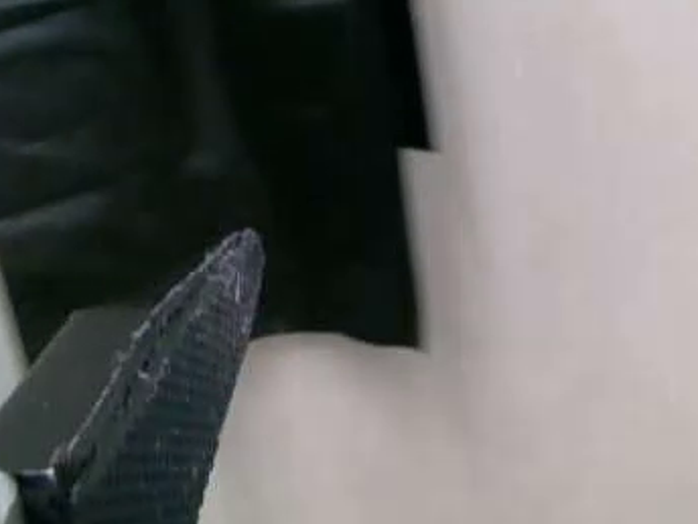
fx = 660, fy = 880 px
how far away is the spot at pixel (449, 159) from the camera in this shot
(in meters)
Somewhere near 0.493 meters.
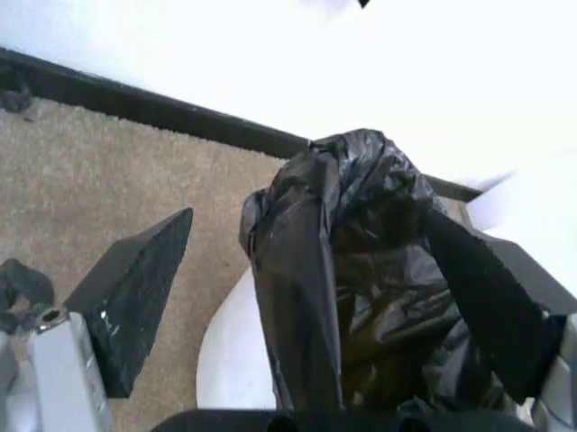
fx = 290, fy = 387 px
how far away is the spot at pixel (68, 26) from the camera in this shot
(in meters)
Somewhere near 0.343 meters.
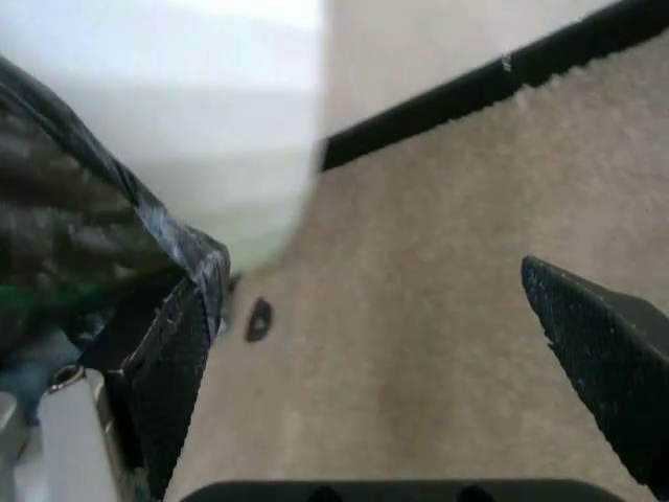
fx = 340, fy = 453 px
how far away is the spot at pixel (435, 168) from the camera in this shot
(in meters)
Somewhere near 0.506 meters.
